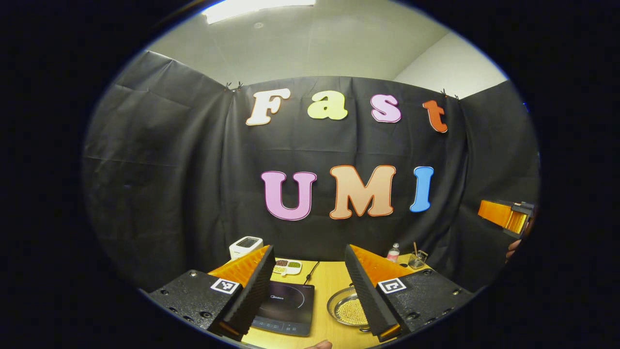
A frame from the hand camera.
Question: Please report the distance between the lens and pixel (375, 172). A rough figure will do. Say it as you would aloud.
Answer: seven hundred sixty-four millimetres

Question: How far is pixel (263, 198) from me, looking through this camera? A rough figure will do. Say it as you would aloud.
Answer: eight hundred sixty-three millimetres

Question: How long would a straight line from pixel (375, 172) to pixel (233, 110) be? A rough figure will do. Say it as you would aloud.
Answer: one thousand one hundred seven millimetres

